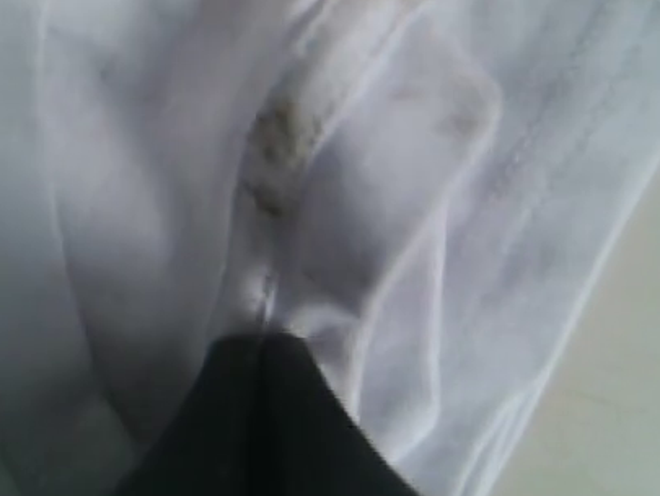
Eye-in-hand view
Q: Which of these two is further from the camera: the spot at pixel [543, 395], the spot at pixel [292, 478]?
A: The spot at pixel [543, 395]
Q: The spot at pixel [621, 416]: more than 30 cm from the lens or not? (yes/no)
A: No
Q: Camera-to-spot at pixel [594, 62] range?
A: 13 cm
Q: Is the separation between the spot at pixel [92, 43] and the camera under 20 cm? (yes/no)
A: Yes
Q: Estimate how far the spot at pixel [292, 478] lies from the spot at pixel [594, 62] in the physical scene.
A: 8 cm
Q: distance camera the spot at pixel [75, 395]
A: 11 cm
Q: Say the depth of the spot at pixel [31, 57].
A: 10 cm
